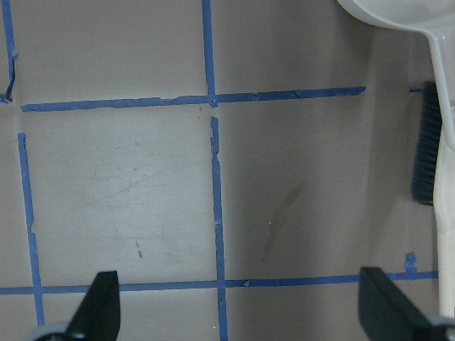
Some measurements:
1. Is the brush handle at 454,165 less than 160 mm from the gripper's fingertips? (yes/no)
no
